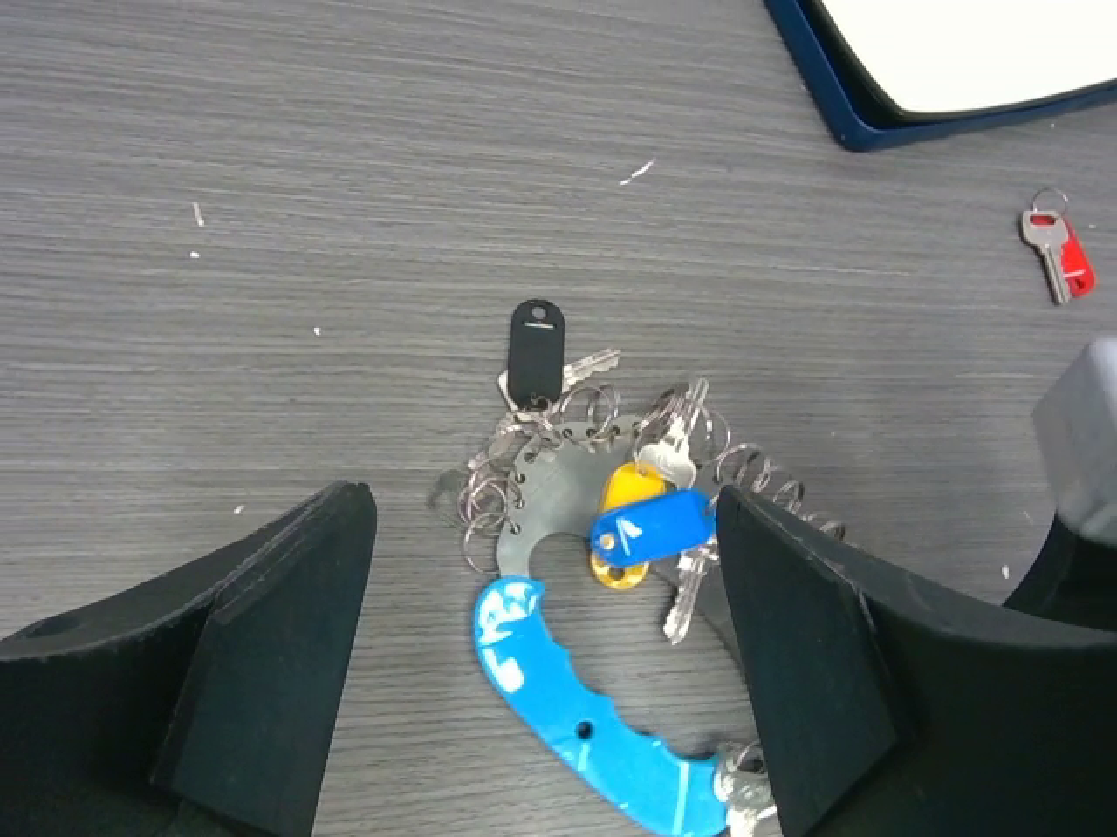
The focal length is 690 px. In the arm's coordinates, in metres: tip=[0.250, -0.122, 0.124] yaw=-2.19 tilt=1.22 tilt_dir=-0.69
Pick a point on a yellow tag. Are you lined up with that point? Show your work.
Yellow tag: at (634, 483)
Where the gripper would land if lowered vertically: (487, 567)
Gap right in the image ≈ 0.053 m
Gap up in the image ≈ 0.031 m
Image right, in the arm's axes = (cos(yaw), sin(yaw)) = (cos(-2.19), sin(-2.19)) = (-0.580, -0.814)
Image up, in the arm's axes = (-sin(yaw), cos(yaw)) = (0.814, -0.580)
Move = gap right × image right + gap up × image up = 0.053 × (-0.580, -0.814) + 0.031 × (0.814, -0.580) = (-0.006, -0.061) m
Goal = tip + move = (0.250, -0.122) + (-0.006, -0.061) = (0.244, -0.183) m
Distance to move = √((-0.006)² + (-0.061)²) = 0.061 m
Lined up (within 0.02 m)? 0.061 ≥ 0.02, so no
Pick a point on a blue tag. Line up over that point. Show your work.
Blue tag: at (650, 530)
Where the gripper would land if lowered vertically: (487, 567)
Gap right in the image ≈ 0.057 m
Gap up in the image ≈ 0.013 m
Image right, in the arm's axes = (cos(yaw), sin(yaw)) = (cos(-2.19), sin(-2.19)) = (-0.580, -0.814)
Image up, in the arm's axes = (-sin(yaw), cos(yaw)) = (0.814, -0.580)
Move = gap right × image right + gap up × image up = 0.057 × (-0.580, -0.814) + 0.013 × (0.814, -0.580) = (-0.022, -0.054) m
Goal = tip + move = (0.250, -0.122) + (-0.022, -0.054) = (0.228, -0.176) m
Distance to move = √((-0.022)² + (-0.054)²) = 0.058 m
Lined up to begin with (within 0.02 m)? 0.058 ≥ 0.02, so no
